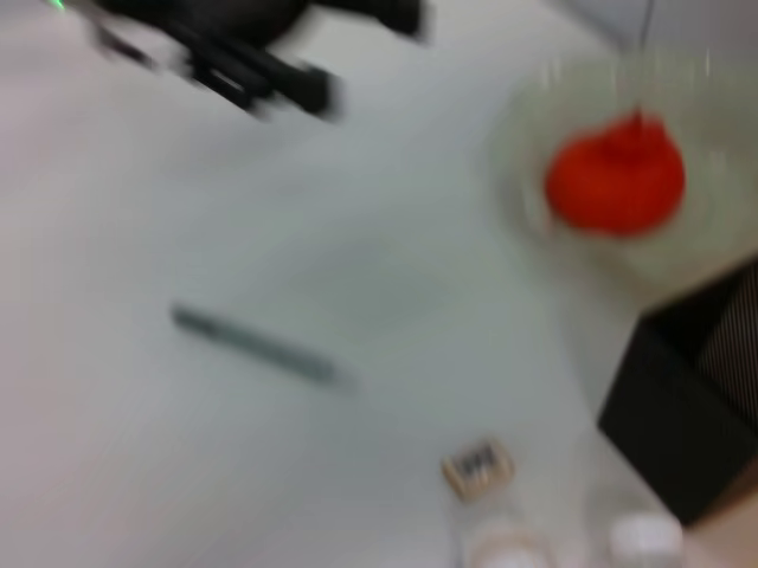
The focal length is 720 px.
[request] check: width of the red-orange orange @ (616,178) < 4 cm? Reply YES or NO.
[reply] NO.
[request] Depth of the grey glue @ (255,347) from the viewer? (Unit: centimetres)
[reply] 45.3 cm.
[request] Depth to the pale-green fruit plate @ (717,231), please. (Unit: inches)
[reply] 19.1 in.
